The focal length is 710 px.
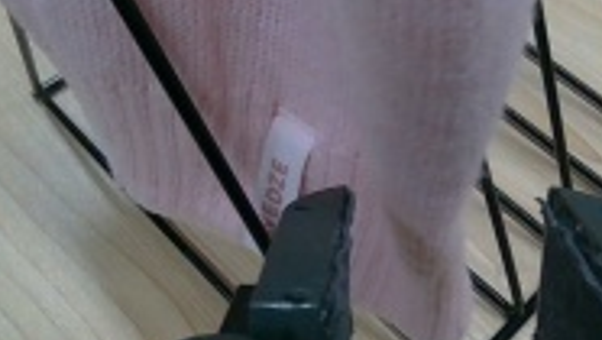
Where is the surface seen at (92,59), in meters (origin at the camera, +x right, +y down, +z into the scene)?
(-0.044, -0.023, 0.158)

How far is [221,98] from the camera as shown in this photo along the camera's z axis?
156 mm

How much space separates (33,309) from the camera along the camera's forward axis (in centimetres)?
24.1

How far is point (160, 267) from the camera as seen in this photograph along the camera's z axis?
245 millimetres

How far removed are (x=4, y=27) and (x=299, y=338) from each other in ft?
0.89

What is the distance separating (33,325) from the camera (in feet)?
0.78

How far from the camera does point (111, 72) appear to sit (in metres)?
0.16

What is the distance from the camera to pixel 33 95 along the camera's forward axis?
0.936 ft

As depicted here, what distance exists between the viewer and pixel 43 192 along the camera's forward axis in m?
0.26

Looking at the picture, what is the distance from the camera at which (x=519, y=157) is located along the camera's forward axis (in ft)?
0.85

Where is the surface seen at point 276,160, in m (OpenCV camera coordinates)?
(-0.005, -0.002, 0.156)

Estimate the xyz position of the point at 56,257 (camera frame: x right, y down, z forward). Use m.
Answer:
(-0.082, 0.030, 0.250)

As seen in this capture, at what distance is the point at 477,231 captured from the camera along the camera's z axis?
9.69 inches
